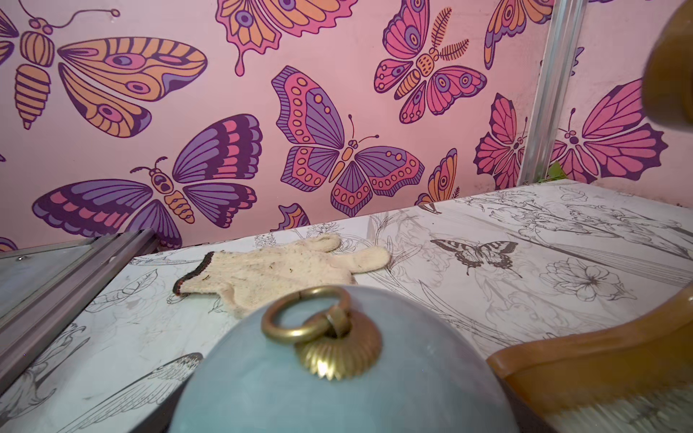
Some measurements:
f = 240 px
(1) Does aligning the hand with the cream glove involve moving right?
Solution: No.
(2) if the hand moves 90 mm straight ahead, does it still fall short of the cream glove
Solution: Yes.
